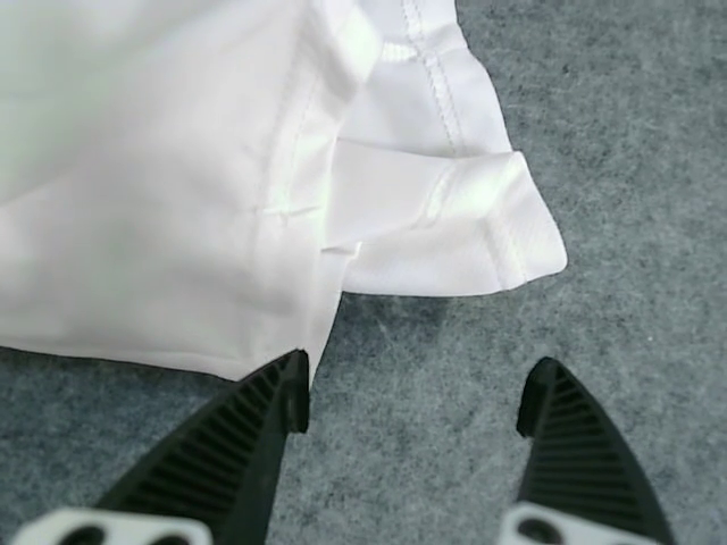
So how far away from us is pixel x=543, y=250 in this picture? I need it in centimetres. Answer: ~15.8 cm
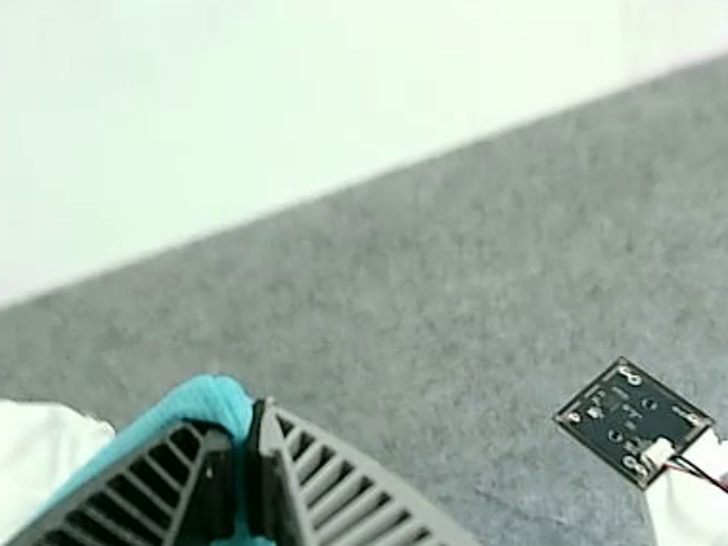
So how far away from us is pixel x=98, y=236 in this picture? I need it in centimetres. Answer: ~57.0 cm
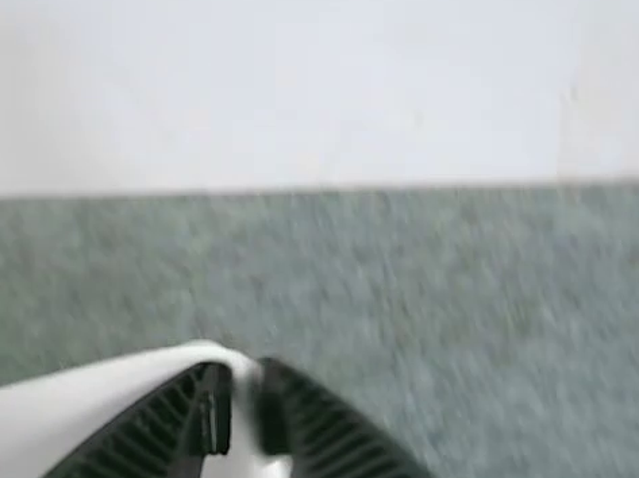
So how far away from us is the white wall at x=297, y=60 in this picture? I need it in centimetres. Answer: ~26.8 cm
